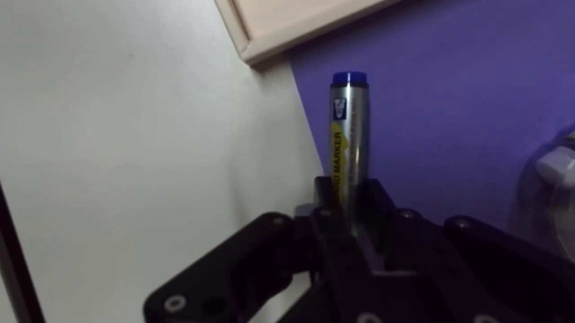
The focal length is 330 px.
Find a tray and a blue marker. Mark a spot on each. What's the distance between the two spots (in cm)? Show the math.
Tray: pixel (278, 41), depth ≈ 15.9 cm
Blue marker: pixel (350, 126), depth ≈ 16.4 cm
Gap in the image plane ≈ 5.4 cm
Depth gap = 16.4 − 15.9 = 0.5 cm
Straight-line distance = √(gap in the image plane² + depth gap²) = √(5.4² + 0.5²) = 5.4 cm
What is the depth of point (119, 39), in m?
0.186
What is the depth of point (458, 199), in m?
0.198
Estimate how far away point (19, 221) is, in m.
0.211
